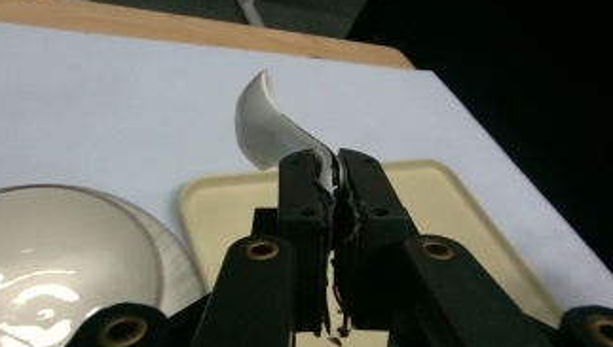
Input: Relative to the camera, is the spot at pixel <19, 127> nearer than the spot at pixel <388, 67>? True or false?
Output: true
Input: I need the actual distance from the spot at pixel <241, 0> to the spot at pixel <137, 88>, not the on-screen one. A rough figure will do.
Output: 180 cm
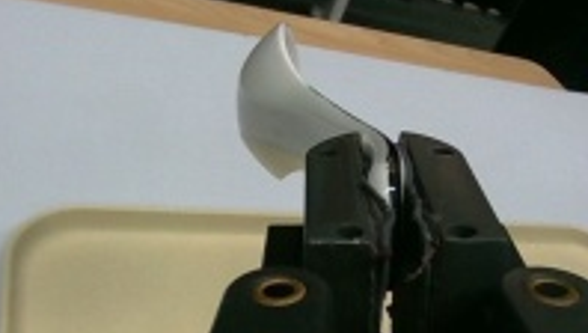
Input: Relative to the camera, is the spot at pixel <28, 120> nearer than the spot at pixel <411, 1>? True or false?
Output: true
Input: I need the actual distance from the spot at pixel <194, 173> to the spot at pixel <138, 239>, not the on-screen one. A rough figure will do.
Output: 7 cm
